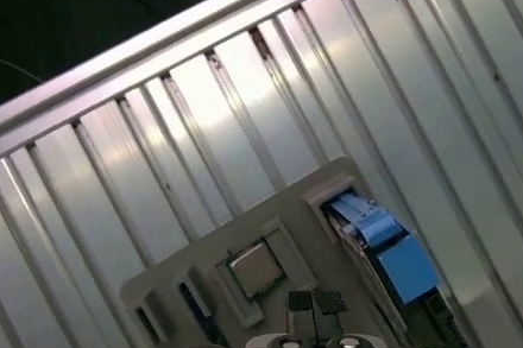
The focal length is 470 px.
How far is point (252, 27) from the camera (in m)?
0.384
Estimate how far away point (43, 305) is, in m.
0.367
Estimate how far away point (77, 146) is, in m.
0.373
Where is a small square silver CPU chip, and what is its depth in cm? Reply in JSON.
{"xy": [256, 269], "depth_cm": 35.8}
